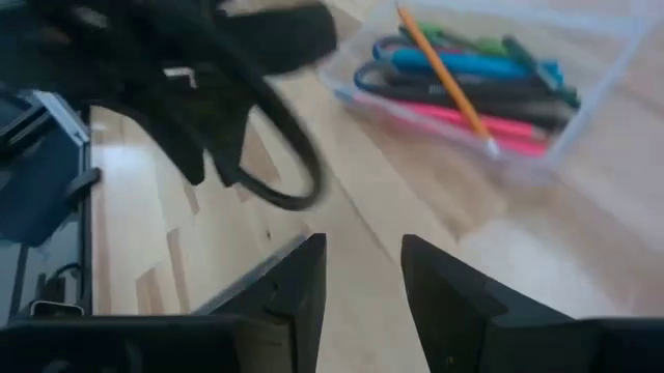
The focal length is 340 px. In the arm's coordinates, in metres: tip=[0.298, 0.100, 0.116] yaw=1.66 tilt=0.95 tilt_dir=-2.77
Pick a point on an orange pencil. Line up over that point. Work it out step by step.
Orange pencil: at (446, 72)
Going straight down, the gripper lands at: (427, 316)
Gap right in the image ≈ 0.044 m
Gap up in the image ≈ 0.180 m
Image right, in the arm's axes = (cos(yaw), sin(yaw)) = (cos(1.66), sin(1.66)) = (-0.089, 0.996)
Image up, in the arm's axes = (-sin(yaw), cos(yaw)) = (-0.996, -0.089)
Move = gap right · image right + gap up · image up = 0.044 · (-0.089, 0.996) + 0.180 · (-0.996, -0.089) = (-0.183, 0.028) m
Goal = tip + move = (0.298, 0.100) + (-0.183, 0.028) = (0.115, 0.128) m
Distance to move = √((-0.183)² + 0.028²) = 0.185 m
Lined up to begin with (within 0.02 m)? 0.185 ≥ 0.02, so no
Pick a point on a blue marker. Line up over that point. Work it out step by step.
Blue marker: at (468, 63)
Going straight down, the gripper lands at: (427, 316)
Gap right in the image ≈ 0.062 m
Gap up in the image ≈ 0.187 m
Image right, in the arm's axes = (cos(yaw), sin(yaw)) = (cos(1.66), sin(1.66)) = (-0.089, 0.996)
Image up, in the arm's axes = (-sin(yaw), cos(yaw)) = (-0.996, -0.089)
Move = gap right · image right + gap up · image up = 0.062 · (-0.089, 0.996) + 0.187 · (-0.996, -0.089) = (-0.192, 0.045) m
Goal = tip + move = (0.298, 0.100) + (-0.192, 0.045) = (0.106, 0.145) m
Distance to move = √((-0.192)² + 0.045²) = 0.197 m
Lined up to begin with (within 0.02 m)? 0.197 ≥ 0.02, so no
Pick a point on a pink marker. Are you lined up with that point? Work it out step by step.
Pink marker: at (488, 122)
Going straight down, the gripper lands at: (427, 316)
Gap right in the image ≈ 0.065 m
Gap up in the image ≈ 0.129 m
Image right, in the arm's axes = (cos(yaw), sin(yaw)) = (cos(1.66), sin(1.66)) = (-0.089, 0.996)
Image up, in the arm's axes = (-sin(yaw), cos(yaw)) = (-0.996, -0.089)
Move = gap right · image right + gap up · image up = 0.065 · (-0.089, 0.996) + 0.129 · (-0.996, -0.089) = (-0.134, 0.053) m
Goal = tip + move = (0.298, 0.100) + (-0.134, 0.053) = (0.164, 0.153) m
Distance to move = √((-0.134)² + 0.053²) = 0.144 m
Lined up (within 0.02 m)? 0.144 ≥ 0.02, so no
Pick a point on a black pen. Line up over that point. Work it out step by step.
Black pen: at (488, 95)
Going straight down, the gripper lands at: (427, 316)
Gap right in the image ≈ 0.070 m
Gap up in the image ≈ 0.153 m
Image right, in the arm's axes = (cos(yaw), sin(yaw)) = (cos(1.66), sin(1.66)) = (-0.089, 0.996)
Image up, in the arm's axes = (-sin(yaw), cos(yaw)) = (-0.996, -0.089)
Move = gap right · image right + gap up · image up = 0.070 · (-0.089, 0.996) + 0.153 · (-0.996, -0.089) = (-0.159, 0.056) m
Goal = tip + move = (0.298, 0.100) + (-0.159, 0.056) = (0.139, 0.156) m
Distance to move = √((-0.159)² + 0.056²) = 0.169 m
Lined up to begin with (within 0.02 m)? 0.169 ≥ 0.02, so no
